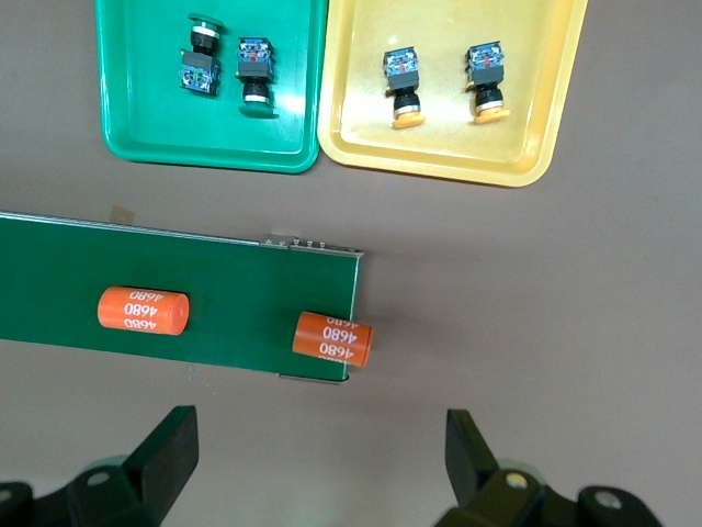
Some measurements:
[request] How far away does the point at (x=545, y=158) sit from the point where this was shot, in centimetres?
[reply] 47.4 centimetres, roughly.
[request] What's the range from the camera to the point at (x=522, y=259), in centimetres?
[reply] The depth is 52.8 centimetres.
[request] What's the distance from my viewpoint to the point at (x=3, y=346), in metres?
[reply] The depth is 0.585 metres.
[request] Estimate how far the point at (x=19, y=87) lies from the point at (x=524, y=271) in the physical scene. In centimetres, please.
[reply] Close to 65.5 centimetres.
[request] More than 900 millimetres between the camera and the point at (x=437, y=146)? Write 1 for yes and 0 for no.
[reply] 0
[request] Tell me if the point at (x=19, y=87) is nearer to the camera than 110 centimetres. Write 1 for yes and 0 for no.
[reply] 1
